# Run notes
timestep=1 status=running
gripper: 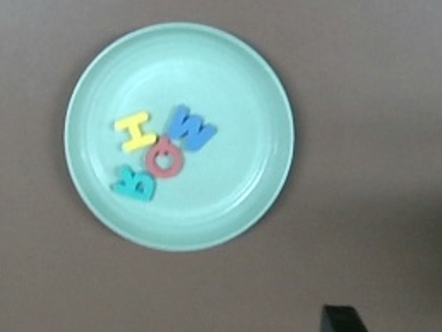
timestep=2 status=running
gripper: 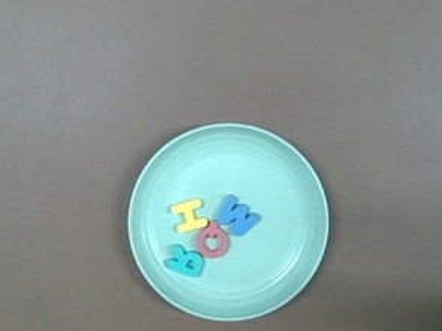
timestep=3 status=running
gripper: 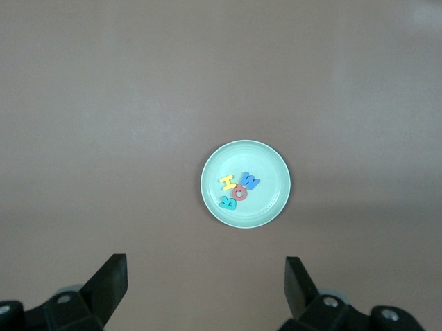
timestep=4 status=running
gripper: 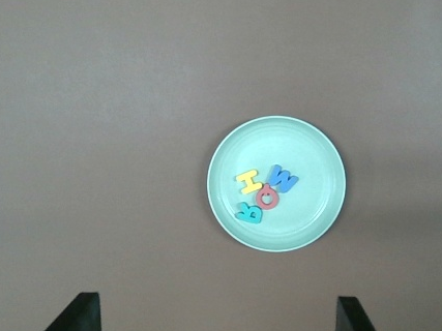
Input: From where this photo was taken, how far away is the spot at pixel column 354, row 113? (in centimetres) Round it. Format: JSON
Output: {"answer_cm": 58}
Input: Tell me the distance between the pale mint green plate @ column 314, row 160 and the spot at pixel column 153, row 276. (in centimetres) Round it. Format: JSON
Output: {"answer_cm": 31}
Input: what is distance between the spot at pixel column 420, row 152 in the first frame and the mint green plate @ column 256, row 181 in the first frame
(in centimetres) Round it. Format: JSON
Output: {"answer_cm": 15}
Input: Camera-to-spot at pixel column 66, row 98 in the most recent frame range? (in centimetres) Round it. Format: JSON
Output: {"answer_cm": 62}
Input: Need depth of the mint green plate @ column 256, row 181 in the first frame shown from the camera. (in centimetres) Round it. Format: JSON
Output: {"answer_cm": 60}
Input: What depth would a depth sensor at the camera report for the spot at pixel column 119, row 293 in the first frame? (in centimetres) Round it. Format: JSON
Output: {"answer_cm": 63}
